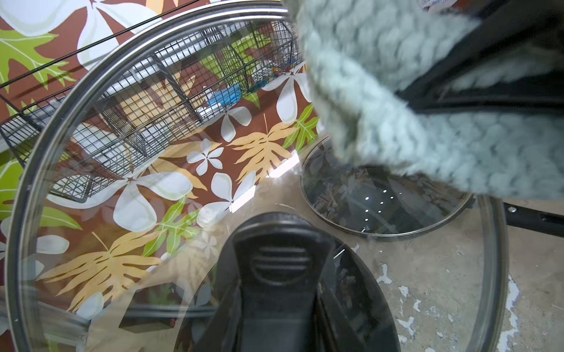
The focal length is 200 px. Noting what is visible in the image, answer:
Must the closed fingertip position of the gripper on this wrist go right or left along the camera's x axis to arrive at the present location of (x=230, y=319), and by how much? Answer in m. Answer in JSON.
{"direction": "left", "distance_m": 0.017}

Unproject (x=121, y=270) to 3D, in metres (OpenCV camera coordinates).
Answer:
(-0.418, 0.241, 0.522)

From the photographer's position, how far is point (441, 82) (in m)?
0.08

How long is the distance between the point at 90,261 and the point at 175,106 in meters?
0.41

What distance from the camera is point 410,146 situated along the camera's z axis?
0.07 meters

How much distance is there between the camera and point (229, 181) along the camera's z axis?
61.0 cm

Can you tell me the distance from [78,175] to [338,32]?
55.0cm

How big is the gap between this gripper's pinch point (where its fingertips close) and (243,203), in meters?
0.52

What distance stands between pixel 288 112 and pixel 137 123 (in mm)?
409

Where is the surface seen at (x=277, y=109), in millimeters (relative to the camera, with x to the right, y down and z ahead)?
(-8, -184, 613)

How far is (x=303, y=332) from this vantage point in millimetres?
74

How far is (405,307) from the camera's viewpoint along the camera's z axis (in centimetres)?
30.3

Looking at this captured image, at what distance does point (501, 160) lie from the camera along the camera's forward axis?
0.274ft

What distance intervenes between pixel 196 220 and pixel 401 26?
0.63 m

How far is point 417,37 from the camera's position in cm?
7.1

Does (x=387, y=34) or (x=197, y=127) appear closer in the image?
(x=387, y=34)

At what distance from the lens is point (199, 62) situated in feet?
1.48

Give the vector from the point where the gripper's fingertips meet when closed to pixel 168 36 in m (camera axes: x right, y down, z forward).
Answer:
(-0.072, -0.133, 0.033)

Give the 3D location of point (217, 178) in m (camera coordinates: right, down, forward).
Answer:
(-0.183, 0.014, 0.583)

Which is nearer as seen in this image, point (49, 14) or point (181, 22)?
point (181, 22)

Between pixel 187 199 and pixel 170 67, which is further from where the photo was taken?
pixel 187 199

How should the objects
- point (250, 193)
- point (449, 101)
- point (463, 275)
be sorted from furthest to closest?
point (250, 193) > point (463, 275) > point (449, 101)

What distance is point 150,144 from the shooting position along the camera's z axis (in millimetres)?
457

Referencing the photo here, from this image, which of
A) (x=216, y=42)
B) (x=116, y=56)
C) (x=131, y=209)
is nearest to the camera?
(x=116, y=56)

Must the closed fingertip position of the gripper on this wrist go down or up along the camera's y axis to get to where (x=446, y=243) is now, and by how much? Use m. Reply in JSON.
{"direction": "down", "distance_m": 0.064}

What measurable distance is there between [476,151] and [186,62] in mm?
496

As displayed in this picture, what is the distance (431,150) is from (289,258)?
0.07 m
